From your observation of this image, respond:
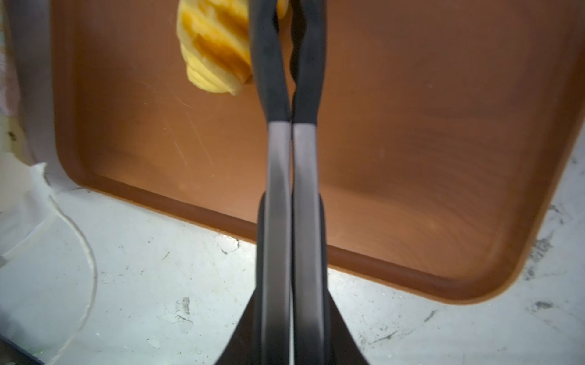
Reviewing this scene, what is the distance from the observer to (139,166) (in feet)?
0.628

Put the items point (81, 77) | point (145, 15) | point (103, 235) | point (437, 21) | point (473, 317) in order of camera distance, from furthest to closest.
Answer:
point (103, 235) > point (81, 77) > point (145, 15) > point (473, 317) > point (437, 21)

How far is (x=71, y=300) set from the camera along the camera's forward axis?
0.253 meters

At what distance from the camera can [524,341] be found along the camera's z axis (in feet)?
0.447

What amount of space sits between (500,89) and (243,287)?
0.739 feet

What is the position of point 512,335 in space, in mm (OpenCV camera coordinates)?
(150, 100, 137)

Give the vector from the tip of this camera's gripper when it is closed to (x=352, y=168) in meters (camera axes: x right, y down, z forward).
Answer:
(0.045, -0.056, 0.050)

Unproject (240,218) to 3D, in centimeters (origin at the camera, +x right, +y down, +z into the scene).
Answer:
(-4.1, 3.3, 17.3)

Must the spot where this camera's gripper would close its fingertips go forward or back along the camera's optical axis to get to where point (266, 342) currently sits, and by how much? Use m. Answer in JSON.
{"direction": "back", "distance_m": 0.040}

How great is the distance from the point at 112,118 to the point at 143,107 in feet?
0.126

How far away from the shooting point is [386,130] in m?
0.135

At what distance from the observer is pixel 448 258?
0.451 ft

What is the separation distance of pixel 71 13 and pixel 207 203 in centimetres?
20.2

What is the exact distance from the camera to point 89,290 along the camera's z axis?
242mm

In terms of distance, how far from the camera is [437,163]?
0.428 feet

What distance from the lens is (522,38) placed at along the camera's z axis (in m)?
0.112

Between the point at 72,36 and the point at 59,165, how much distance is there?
0.126 metres

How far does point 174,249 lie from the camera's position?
0.200 m

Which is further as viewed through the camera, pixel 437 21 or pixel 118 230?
pixel 118 230

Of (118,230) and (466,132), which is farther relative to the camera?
(118,230)

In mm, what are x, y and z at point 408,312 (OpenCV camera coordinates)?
(89, 95, 153)

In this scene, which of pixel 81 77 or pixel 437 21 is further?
pixel 81 77

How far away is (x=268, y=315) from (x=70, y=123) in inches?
10.67

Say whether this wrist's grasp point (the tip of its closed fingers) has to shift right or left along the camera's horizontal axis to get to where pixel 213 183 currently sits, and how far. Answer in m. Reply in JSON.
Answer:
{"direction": "left", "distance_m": 0.062}

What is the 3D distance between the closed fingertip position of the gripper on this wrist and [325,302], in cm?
4.2

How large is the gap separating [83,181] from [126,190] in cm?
5.1

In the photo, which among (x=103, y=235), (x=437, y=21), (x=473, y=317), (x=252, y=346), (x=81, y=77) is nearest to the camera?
(x=252, y=346)
